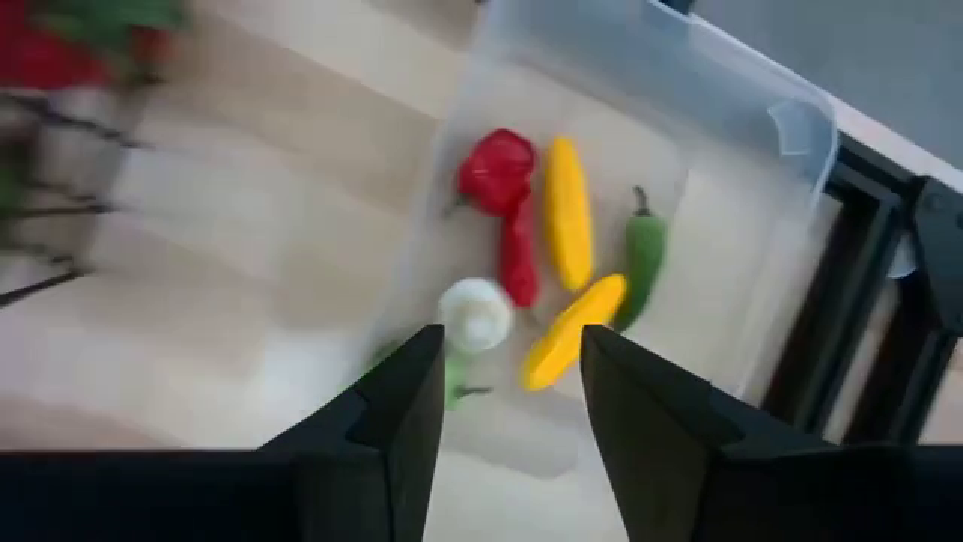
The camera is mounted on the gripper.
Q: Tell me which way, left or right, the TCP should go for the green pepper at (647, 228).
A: right
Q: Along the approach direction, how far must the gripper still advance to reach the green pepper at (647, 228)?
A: ~10.8 cm
